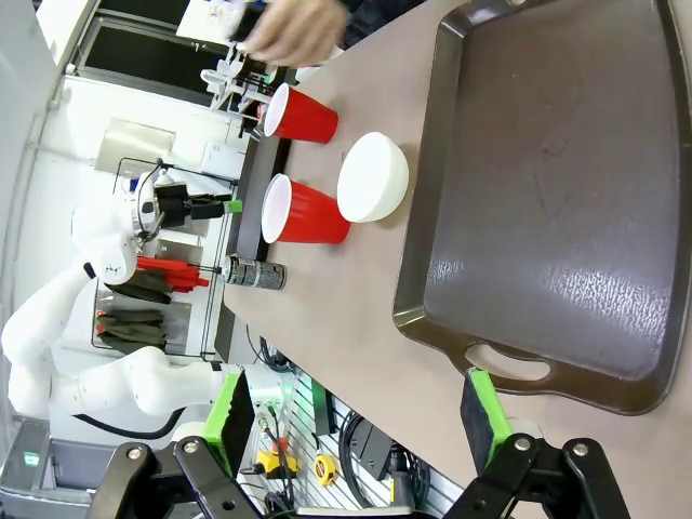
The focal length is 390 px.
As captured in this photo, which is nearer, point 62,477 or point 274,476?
point 274,476

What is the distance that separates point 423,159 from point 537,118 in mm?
134

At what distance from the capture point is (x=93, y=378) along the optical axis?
2.489 ft

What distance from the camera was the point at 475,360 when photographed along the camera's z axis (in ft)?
1.066

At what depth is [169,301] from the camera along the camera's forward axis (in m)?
3.608

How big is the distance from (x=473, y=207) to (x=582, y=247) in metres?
0.126

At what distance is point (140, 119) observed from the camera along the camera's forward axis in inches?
121.55

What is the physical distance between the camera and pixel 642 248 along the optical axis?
219 mm

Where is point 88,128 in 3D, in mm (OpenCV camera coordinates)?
(-2401, -1278, 2861)

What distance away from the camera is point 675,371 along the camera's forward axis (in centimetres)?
17.3

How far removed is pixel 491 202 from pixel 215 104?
2.873 meters

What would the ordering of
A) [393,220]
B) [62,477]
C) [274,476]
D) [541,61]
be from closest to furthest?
[541,61]
[393,220]
[274,476]
[62,477]

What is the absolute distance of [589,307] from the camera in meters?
0.250

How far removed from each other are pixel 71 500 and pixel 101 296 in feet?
6.974

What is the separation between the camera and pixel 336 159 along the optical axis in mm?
632

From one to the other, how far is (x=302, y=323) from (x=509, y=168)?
43.2 centimetres

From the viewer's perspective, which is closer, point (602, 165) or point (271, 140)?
point (602, 165)

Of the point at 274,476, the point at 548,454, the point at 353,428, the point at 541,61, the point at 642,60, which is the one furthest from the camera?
the point at 274,476

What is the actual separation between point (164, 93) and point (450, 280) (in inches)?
144.34

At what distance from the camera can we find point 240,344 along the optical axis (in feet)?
11.853

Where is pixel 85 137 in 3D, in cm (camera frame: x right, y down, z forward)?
(-242.3, -119.0, 287.7)

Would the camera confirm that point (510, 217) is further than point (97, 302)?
No

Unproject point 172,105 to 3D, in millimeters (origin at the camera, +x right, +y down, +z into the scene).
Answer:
(-1673, -1523, 3201)
